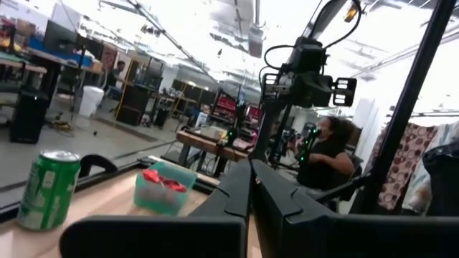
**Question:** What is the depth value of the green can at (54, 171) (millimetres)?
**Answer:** Depth: 354 mm.

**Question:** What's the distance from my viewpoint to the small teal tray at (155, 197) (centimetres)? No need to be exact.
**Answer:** Maybe 54 cm.

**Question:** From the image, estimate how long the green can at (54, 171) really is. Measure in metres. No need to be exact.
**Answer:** Around 0.13 m long.

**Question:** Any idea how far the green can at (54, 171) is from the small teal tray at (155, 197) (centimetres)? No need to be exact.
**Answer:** It comes to 23 cm.

